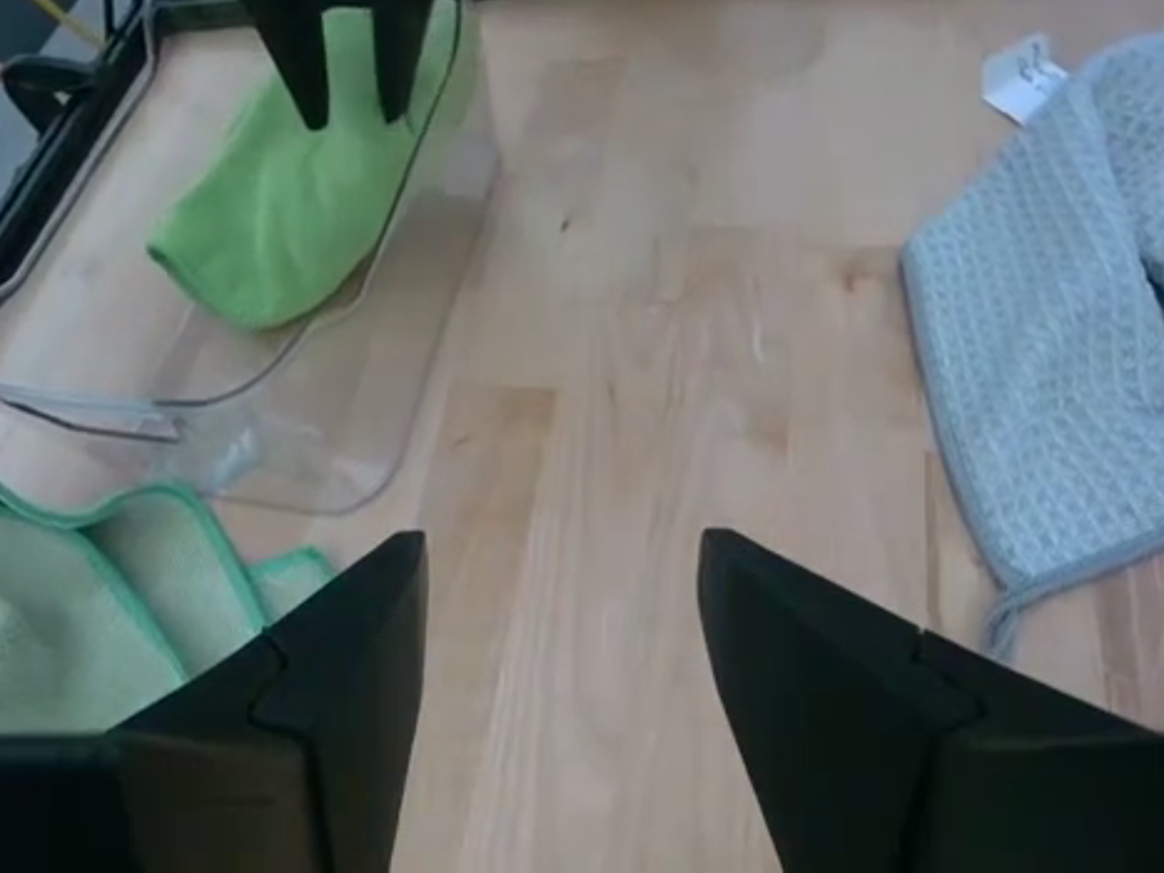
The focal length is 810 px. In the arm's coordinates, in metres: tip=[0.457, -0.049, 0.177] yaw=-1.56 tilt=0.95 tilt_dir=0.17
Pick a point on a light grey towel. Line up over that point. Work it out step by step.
Light grey towel: pixel (1110, 300)
Where the gripper would land: (646, 794)
Gap right in the image ≈ 0.172 m
Gap up in the image ≈ 0.140 m
Image right, in the arm's axes = (cos(yaw), sin(yaw)) = (cos(-1.56), sin(-1.56)) = (0.011, -1.000)
Image up, in the arm's axes = (-sin(yaw), cos(yaw)) = (1.000, 0.011)
Move = gap right * image right + gap up * image up = 0.172 * (0.011, -1.000) + 0.140 * (1.000, 0.011) = (0.142, -0.170) m
New position = tip + move = (0.457, -0.049) + (0.142, -0.170) = (0.599, -0.219) m
Distance to move = sqrt(0.142^2 + (-0.170)^2) = 0.222 m
Lined up to begin with (within 0.02 m)? 0.222 >= 0.02, so no
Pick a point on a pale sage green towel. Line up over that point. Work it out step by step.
Pale sage green towel: pixel (16, 597)
Where the gripper would land: (646, 794)
Gap right in the image ≈ -0.231 m
Gap up in the image ≈ 0.073 m
Image right, in the arm's axes = (cos(yaw), sin(yaw)) = (cos(-1.56), sin(-1.56)) = (0.011, -1.000)
Image up, in the arm's axes = (-sin(yaw), cos(yaw)) = (1.000, 0.011)
Move = gap right * image right + gap up * image up = -0.231 * (0.011, -1.000) + 0.073 * (1.000, 0.011) = (0.070, 0.232) m
New position = tip + move = (0.457, -0.049) + (0.070, 0.232) = (0.527, 0.183) m
Distance to move = sqrt(0.070^2 + 0.232^2) = 0.242 m
Lined up to begin with (within 0.02 m)? 0.242 >= 0.02, so no
